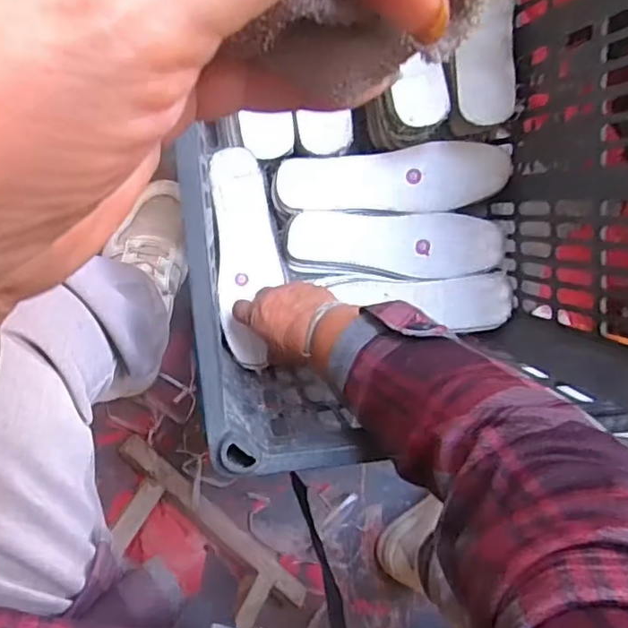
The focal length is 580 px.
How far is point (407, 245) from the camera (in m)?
0.60
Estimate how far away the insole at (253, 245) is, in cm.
59.4
